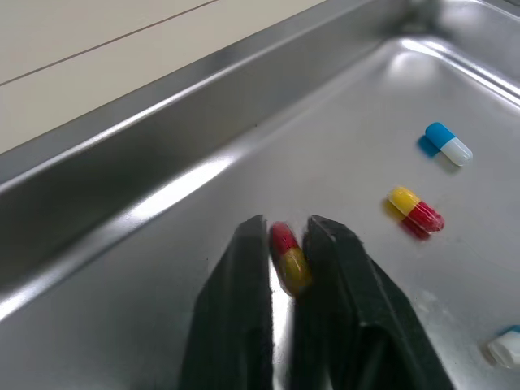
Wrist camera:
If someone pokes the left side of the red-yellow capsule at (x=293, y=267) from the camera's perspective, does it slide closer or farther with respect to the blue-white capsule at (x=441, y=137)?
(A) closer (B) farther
(A) closer
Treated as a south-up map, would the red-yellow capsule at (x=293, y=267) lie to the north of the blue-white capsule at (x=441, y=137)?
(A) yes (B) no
(A) yes
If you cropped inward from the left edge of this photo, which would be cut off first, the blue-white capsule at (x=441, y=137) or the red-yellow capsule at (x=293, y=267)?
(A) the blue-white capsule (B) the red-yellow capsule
(B) the red-yellow capsule
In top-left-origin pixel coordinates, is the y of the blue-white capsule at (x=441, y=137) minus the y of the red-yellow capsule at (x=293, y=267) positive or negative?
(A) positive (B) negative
(B) negative
